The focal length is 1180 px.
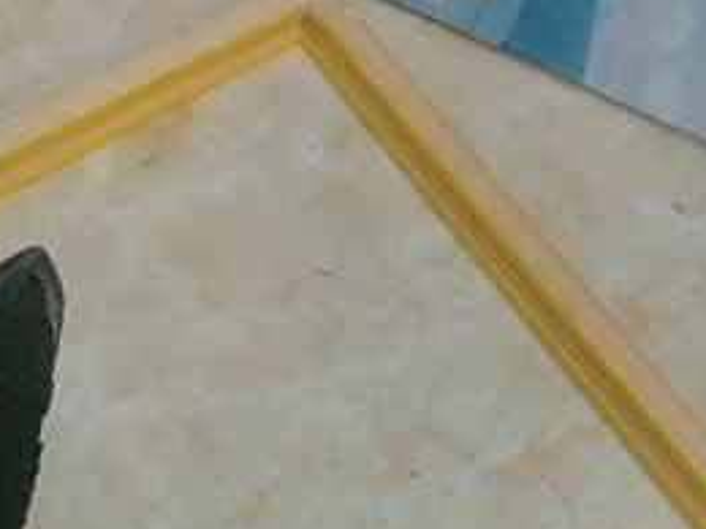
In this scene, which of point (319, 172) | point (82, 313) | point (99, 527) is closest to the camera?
point (99, 527)

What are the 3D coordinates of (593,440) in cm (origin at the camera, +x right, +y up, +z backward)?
(9.2, -6.6, -45.2)

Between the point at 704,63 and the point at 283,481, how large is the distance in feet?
0.890

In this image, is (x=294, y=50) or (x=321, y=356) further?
(x=294, y=50)

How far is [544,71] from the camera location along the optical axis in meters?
0.518

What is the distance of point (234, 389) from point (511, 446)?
0.345 feet

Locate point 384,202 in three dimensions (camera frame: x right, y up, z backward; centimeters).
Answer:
(1.3, 2.6, -48.2)

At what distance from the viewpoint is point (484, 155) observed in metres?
0.498

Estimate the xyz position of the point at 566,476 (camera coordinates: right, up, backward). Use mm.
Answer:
(80, -78, -445)

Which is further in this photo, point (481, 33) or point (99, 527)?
point (481, 33)

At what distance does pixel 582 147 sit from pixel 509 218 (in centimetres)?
5.8

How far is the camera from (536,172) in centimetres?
49.8

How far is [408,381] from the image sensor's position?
45.2cm

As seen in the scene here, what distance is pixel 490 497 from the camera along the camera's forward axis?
0.438 metres

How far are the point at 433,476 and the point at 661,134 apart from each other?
0.189m

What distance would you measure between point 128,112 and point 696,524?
10.68 inches

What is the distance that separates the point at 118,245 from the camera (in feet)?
1.506

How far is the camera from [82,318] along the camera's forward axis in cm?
44.5

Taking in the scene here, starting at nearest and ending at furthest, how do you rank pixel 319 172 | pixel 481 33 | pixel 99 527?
pixel 99 527
pixel 319 172
pixel 481 33

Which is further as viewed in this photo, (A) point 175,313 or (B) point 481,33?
(B) point 481,33

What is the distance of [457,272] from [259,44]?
0.130 meters

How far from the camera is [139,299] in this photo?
0.451 metres

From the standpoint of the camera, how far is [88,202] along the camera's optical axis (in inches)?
18.28
